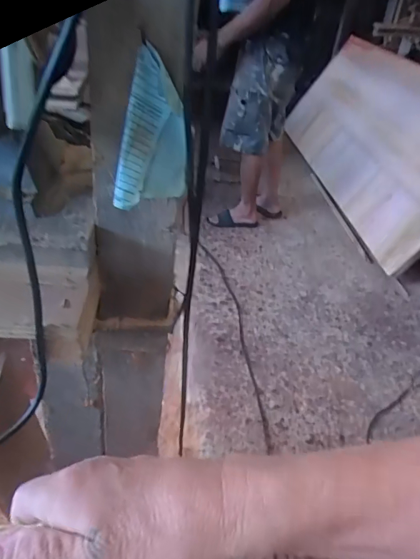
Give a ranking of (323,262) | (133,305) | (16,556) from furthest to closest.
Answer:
(323,262) → (133,305) → (16,556)

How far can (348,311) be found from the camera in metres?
1.74

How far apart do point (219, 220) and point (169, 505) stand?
2001 millimetres

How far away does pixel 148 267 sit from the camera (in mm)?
510

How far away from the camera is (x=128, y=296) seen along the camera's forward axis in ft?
1.76

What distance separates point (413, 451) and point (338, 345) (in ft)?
4.51

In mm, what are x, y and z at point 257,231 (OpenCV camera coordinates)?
(233, -236, 2122)

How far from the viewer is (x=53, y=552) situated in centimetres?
21.1

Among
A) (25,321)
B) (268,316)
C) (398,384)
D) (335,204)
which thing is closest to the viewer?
(25,321)

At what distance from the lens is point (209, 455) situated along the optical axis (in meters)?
1.18

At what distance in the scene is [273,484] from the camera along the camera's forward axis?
0.23m

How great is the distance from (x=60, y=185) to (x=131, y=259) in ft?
0.42

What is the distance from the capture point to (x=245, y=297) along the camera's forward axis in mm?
1734

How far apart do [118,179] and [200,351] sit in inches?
44.00

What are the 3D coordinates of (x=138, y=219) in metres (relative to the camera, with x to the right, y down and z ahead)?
(-0.077, -0.064, 0.463)

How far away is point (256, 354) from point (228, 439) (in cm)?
35.6

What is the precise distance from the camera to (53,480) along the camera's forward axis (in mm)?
238

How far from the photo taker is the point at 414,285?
191.7cm

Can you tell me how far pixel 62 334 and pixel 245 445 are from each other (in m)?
0.93

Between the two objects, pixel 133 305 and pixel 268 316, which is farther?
pixel 268 316

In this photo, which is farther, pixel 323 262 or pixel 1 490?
pixel 323 262

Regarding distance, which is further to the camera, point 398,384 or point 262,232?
point 262,232

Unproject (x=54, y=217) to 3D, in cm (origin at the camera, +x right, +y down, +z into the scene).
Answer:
(-16.7, -6.6, 46.5)
